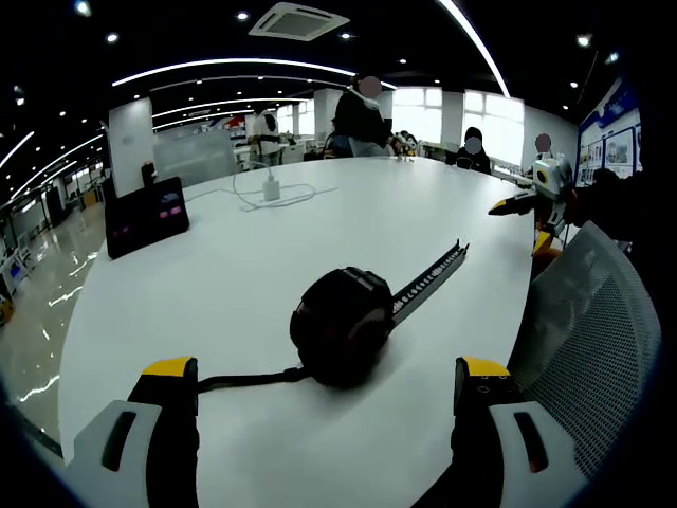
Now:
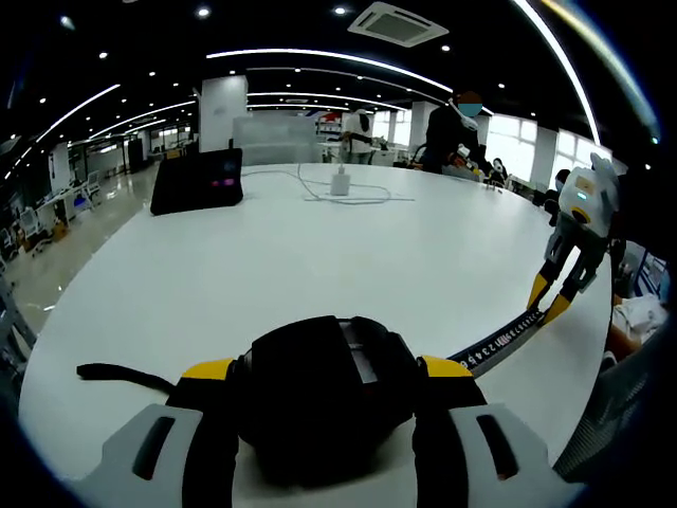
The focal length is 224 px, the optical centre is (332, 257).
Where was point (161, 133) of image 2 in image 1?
[74, 177]
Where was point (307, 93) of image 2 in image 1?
[209, 103]
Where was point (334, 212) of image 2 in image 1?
[275, 215]
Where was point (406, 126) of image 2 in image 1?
[310, 116]
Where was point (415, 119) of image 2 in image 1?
[318, 107]
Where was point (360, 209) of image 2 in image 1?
[294, 207]
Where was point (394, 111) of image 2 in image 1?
[296, 104]
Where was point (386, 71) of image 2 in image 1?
[287, 67]
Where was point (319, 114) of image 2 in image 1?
[223, 122]
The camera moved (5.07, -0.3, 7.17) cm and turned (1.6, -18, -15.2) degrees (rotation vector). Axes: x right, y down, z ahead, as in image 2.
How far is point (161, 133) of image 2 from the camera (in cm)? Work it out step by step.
Same point in image 1: (74, 177)
Lens distortion: too large to triangulate
Depth by eye ~ 405.8 cm
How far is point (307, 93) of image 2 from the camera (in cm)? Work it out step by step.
Same point in image 1: (209, 103)
Lens distortion: too large to triangulate
Depth by eye ~ 506.0 cm
